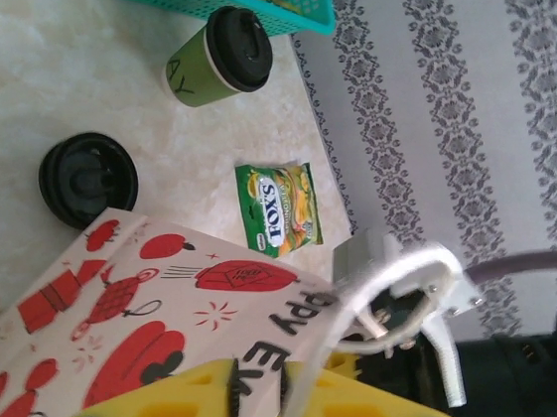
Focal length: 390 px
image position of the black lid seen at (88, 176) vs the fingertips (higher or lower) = higher
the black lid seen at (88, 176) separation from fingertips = 13.1 inches
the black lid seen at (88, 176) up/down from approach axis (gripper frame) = 1.5 inches down
